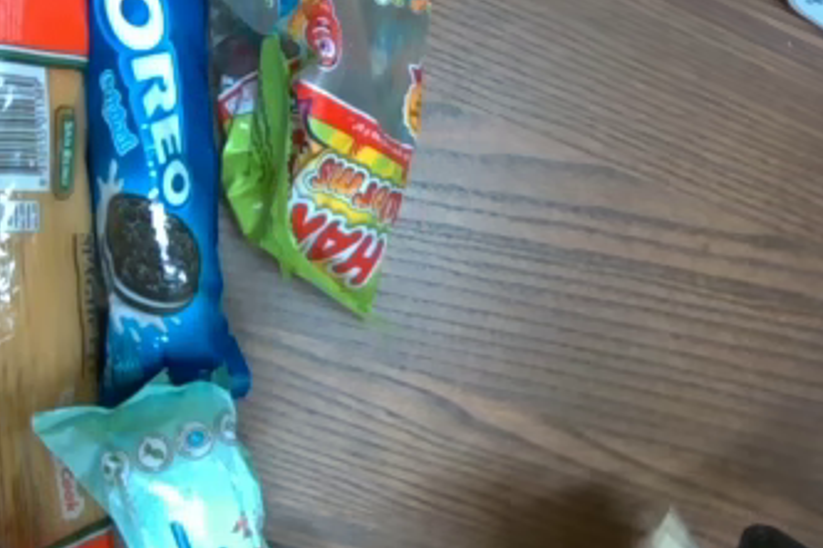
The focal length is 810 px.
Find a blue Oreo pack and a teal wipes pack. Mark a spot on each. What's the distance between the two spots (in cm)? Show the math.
Blue Oreo pack: at (149, 117), depth ≈ 29.8 cm
Teal wipes pack: at (149, 452), depth ≈ 29.3 cm
Offset across the image ≈ 12.3 cm
Depth offset = 29.8 - 29.3 = 0.5 cm
Straight-line distance = sqrt(offset across the image^2 + depth offset^2) = sqrt(12.3^2 + 0.5^2) = 12.3 cm
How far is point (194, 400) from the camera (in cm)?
30.5
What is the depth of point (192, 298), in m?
0.31
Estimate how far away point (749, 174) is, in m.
0.39
